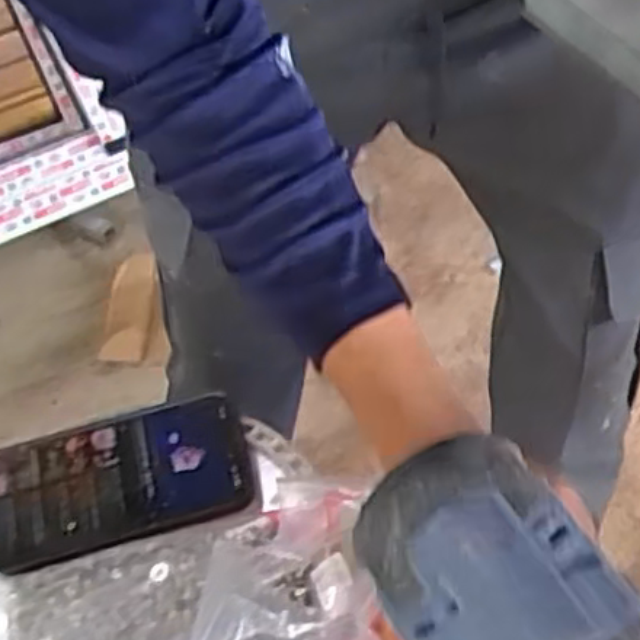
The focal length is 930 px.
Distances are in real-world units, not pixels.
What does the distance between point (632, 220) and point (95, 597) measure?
16.47 inches

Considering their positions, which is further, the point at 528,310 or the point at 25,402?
the point at 25,402

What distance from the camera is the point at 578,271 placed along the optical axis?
0.652 meters

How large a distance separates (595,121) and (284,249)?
0.294 metres

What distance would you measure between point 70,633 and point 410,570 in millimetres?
300

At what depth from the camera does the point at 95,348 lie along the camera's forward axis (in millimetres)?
1438

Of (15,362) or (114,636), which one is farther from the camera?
(15,362)

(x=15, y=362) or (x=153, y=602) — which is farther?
(x=15, y=362)

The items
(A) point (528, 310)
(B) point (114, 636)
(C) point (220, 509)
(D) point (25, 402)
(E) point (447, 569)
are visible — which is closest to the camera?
(E) point (447, 569)

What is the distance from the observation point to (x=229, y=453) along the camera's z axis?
57.0cm

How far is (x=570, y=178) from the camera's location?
619 millimetres

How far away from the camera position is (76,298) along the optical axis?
149.7cm

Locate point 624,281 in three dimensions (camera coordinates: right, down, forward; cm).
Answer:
(21.9, -2.8, 65.0)

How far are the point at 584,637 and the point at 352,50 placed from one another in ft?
1.589

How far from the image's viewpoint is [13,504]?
1.885ft

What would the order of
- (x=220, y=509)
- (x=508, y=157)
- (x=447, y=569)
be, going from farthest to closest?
(x=508, y=157), (x=220, y=509), (x=447, y=569)

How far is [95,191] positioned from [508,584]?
4.657ft

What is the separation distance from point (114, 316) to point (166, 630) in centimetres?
100.7

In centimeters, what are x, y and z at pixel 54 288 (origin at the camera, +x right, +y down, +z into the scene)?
(-41.1, -4.7, 150.8)

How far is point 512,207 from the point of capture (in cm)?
64.3

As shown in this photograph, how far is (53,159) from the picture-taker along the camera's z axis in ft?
4.991

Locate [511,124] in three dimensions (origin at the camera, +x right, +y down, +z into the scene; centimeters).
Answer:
(12.7, -12.9, 61.0)

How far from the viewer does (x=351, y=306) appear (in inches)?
15.57
